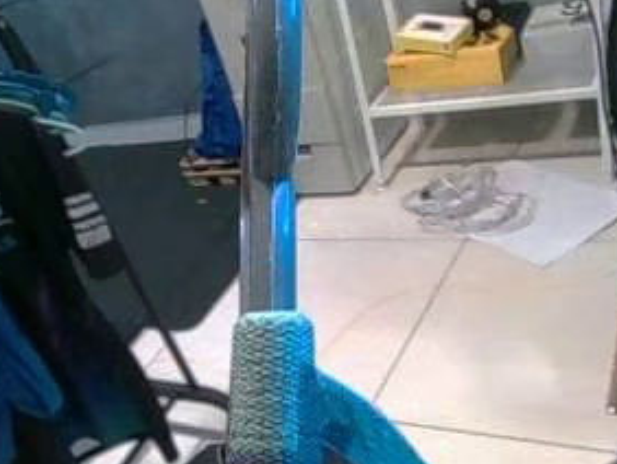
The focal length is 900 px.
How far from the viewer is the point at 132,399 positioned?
1.146 meters

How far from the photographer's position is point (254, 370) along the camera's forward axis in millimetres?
79

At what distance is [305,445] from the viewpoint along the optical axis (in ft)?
0.258

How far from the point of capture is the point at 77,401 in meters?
1.120

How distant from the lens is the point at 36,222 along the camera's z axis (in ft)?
3.212

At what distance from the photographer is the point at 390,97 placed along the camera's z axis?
1.810 m

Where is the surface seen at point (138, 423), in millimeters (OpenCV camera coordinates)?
(-230, 260, 1168)

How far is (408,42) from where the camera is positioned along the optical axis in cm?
177.2

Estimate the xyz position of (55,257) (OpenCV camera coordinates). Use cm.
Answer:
(-29.7, 2.8, 101.4)

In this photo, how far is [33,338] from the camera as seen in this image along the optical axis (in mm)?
1047

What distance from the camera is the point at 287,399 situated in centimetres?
7.9
